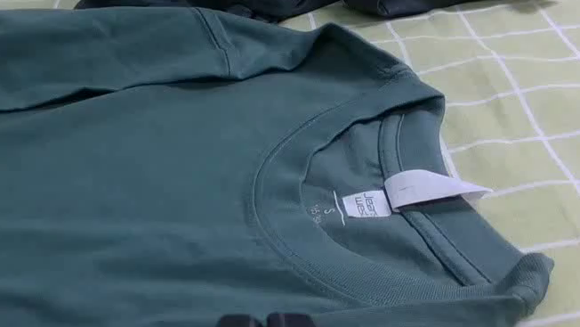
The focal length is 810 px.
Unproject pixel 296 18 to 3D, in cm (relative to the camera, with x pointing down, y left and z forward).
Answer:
(-10.5, -0.5, 58.7)

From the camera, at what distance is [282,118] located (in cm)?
45.5

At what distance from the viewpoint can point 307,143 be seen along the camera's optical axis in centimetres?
42.9

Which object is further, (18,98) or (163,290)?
(18,98)

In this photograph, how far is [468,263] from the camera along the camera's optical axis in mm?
359

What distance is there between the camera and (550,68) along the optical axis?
501mm

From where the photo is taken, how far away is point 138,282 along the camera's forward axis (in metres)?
0.353

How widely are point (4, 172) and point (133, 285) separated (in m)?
0.121

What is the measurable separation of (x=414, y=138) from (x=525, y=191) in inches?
2.56

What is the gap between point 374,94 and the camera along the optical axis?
46.4cm

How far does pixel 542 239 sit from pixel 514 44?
0.192 meters

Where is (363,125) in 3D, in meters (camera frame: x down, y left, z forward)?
(-0.021, -0.040, 0.449)

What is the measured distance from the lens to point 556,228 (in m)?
0.382

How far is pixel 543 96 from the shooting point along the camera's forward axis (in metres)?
0.477

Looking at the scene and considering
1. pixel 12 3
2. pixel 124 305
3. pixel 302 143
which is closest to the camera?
pixel 124 305

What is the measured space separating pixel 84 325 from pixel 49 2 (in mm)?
373

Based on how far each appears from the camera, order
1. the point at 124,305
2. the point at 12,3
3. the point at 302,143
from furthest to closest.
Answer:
the point at 12,3 → the point at 302,143 → the point at 124,305

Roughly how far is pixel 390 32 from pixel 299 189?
7.79 inches

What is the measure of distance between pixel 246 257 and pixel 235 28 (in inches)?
7.63

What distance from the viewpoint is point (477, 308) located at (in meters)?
0.325

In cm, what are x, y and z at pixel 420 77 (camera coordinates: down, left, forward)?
(-5.3, -8.0, 50.2)

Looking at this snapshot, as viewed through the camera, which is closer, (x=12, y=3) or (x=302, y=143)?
(x=302, y=143)

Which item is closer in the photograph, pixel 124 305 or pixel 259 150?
pixel 124 305
